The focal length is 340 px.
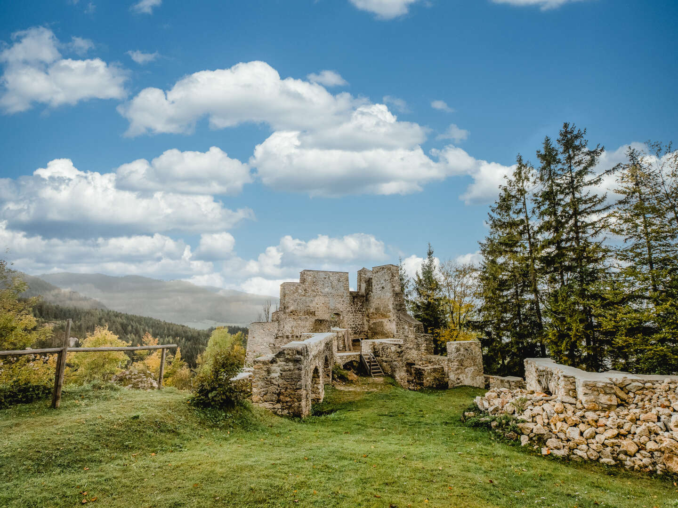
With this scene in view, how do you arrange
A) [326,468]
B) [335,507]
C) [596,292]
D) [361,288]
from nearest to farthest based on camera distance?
[335,507] → [326,468] → [596,292] → [361,288]

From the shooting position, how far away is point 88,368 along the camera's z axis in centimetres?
2539

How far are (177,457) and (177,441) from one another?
2.50ft

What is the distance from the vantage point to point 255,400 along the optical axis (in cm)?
980

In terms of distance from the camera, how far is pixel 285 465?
571 cm

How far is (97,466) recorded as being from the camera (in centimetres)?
509

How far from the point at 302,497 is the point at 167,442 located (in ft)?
10.1

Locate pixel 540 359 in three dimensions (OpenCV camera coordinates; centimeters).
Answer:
(763, 398, 1277)

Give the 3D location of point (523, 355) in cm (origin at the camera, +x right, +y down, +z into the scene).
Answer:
(955, 525, 1750)

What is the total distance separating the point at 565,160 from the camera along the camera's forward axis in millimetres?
16547

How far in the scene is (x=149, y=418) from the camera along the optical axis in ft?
21.9

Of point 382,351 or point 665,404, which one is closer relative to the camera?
point 665,404

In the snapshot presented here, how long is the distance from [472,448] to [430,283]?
71.6ft

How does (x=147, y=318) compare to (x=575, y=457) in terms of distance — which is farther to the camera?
(x=147, y=318)

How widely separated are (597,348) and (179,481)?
15.0 meters

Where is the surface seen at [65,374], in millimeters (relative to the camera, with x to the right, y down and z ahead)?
(-21217, 9375, 26234)

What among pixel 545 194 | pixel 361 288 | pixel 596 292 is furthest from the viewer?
pixel 361 288

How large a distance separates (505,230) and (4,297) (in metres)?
24.9

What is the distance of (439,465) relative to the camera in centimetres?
610

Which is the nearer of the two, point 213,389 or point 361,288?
point 213,389

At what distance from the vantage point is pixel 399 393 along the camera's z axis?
44.8ft

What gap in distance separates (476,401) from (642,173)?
1048cm

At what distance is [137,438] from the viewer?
20.0ft
